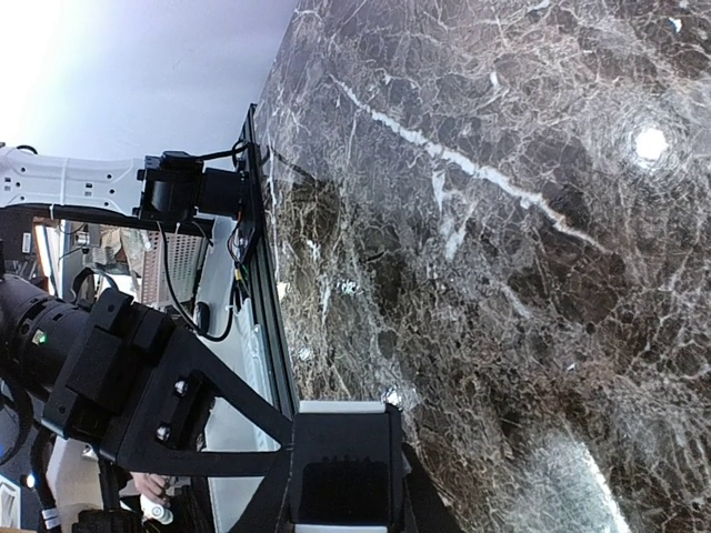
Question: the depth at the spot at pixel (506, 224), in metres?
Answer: 0.133m

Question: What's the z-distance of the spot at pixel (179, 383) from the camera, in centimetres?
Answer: 14.1cm

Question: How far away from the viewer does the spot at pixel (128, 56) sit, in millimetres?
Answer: 475mm

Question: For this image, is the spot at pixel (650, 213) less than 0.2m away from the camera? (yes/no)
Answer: yes

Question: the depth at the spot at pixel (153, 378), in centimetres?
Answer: 13.5cm

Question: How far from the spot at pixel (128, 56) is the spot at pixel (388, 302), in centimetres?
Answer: 58.2cm

